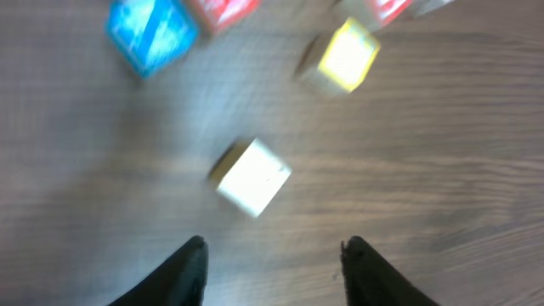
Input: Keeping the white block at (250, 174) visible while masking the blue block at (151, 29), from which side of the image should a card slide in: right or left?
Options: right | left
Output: left
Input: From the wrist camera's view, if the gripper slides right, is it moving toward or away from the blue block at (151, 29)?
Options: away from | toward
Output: away from
